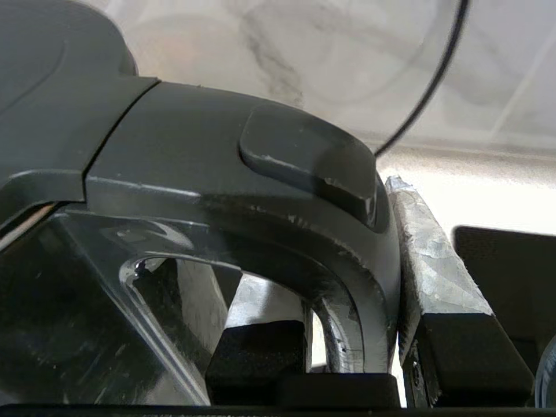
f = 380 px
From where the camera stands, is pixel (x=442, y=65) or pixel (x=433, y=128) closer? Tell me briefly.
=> Pixel (x=442, y=65) is in front.
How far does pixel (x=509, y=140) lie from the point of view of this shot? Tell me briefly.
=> 36.8 centimetres or so.
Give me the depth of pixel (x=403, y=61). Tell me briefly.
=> It's roughly 31.1 centimetres from the lens.
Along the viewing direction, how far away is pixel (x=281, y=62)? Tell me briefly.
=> Looks like 33.7 centimetres.
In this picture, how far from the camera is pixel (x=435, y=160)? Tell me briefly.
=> The depth is 40.4 centimetres.
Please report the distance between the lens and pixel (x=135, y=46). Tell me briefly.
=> Approximately 35.3 centimetres.
